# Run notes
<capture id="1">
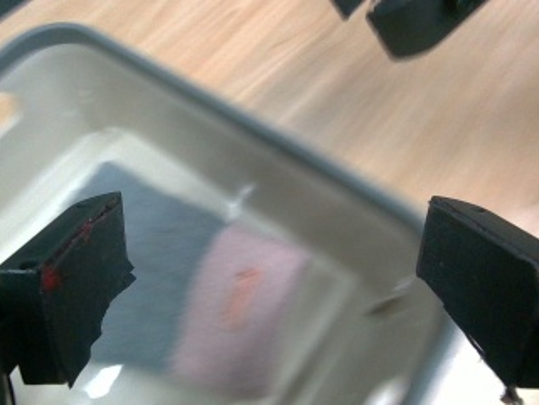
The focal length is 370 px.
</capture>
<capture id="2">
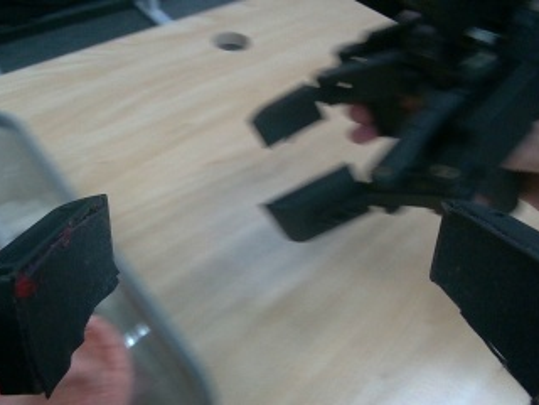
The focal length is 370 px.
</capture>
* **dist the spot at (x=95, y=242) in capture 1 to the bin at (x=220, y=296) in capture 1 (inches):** 5.9
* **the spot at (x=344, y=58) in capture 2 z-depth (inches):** 8.5
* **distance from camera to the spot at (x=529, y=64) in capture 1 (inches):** 11.9
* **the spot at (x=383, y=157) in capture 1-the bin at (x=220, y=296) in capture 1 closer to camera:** bin at (x=220, y=296) in capture 1
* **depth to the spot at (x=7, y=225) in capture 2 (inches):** 10.8
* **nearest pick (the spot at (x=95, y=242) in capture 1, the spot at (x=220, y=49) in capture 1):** spot at (x=95, y=242) in capture 1
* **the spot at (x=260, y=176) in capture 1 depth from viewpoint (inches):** 8.1
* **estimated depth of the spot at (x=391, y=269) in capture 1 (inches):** 7.4
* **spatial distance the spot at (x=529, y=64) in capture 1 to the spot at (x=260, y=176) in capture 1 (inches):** 9.8
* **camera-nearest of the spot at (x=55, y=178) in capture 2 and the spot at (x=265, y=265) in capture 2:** spot at (x=55, y=178) in capture 2
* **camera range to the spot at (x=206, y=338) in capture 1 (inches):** 8.2
